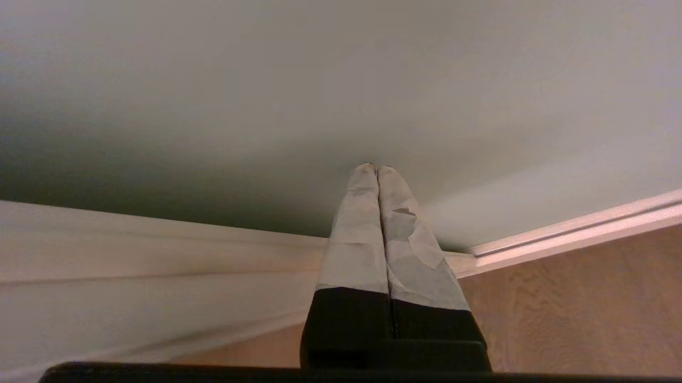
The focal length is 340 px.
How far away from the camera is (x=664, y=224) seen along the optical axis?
2.136 feet

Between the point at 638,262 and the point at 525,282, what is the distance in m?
0.204

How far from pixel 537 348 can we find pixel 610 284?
19.1 cm

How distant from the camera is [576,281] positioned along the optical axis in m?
0.697

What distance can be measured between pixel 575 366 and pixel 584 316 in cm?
9.8

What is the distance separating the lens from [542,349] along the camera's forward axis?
2.287ft

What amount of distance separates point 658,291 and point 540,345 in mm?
235

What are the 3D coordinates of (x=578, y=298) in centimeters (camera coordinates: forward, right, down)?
(69.0, 47.1, 21.4)

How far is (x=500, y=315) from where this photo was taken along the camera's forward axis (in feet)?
2.427

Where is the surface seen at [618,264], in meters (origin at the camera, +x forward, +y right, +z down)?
(0.675, 0.540, 0.143)

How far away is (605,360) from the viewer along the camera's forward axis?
65.4 centimetres

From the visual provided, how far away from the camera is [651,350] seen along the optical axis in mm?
632

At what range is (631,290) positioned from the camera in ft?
2.162

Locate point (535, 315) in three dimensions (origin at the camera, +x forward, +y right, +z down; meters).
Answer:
(0.713, 0.396, 0.257)

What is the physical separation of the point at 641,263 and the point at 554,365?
0.854 ft

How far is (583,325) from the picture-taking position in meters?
0.678

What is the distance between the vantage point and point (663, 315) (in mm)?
634
